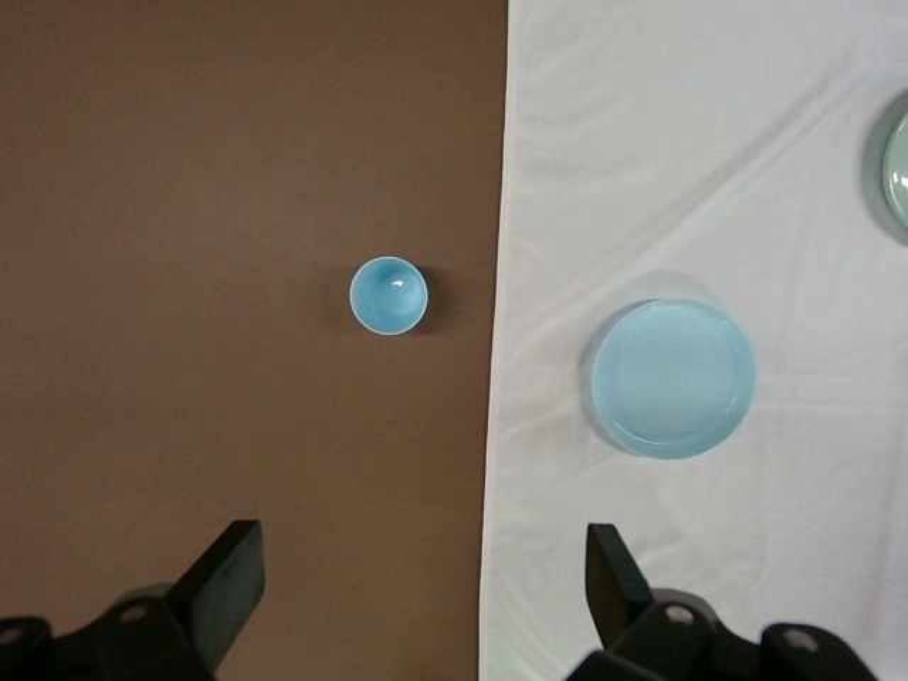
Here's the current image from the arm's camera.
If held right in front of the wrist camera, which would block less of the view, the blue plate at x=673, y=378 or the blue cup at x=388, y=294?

The blue cup

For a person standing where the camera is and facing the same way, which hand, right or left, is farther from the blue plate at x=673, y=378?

Left

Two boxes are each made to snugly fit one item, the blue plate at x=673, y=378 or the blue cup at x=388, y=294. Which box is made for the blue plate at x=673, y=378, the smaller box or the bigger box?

The bigger box

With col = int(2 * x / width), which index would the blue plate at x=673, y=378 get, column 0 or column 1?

Column 1

